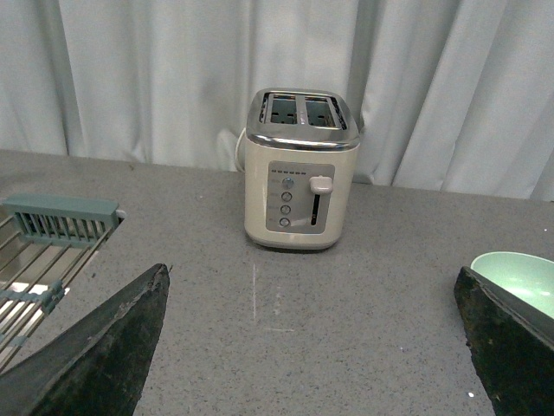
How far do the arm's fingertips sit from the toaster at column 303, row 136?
34.4 centimeters
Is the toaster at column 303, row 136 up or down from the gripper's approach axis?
down
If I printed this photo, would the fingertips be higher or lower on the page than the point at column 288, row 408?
higher
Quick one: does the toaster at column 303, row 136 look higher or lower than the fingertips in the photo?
higher
